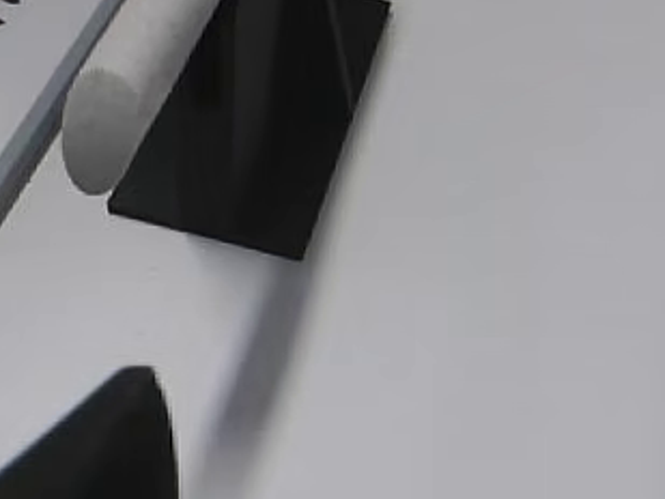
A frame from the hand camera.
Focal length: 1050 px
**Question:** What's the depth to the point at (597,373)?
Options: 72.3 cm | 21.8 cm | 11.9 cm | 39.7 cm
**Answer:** 39.7 cm

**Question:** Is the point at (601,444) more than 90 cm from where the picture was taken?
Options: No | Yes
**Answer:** No

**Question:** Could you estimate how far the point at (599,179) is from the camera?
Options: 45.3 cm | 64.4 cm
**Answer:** 45.3 cm

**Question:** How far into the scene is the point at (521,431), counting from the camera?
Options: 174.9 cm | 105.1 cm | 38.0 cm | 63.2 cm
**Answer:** 38.0 cm

